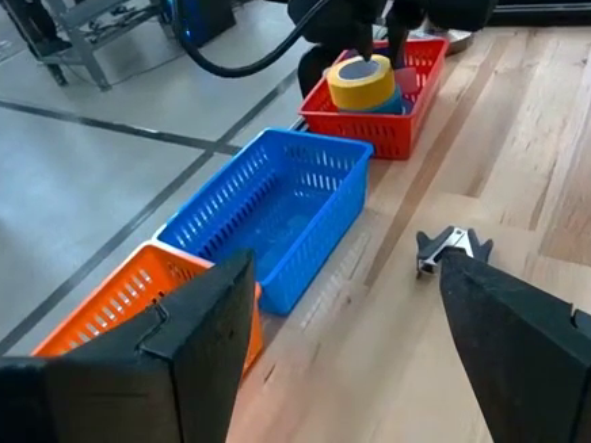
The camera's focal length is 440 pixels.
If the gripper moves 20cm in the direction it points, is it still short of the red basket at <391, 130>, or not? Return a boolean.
true

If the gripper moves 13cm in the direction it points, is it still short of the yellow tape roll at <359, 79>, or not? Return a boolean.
true

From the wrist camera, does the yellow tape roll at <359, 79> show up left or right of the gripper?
right

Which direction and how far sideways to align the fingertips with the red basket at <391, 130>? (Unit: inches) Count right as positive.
2.4

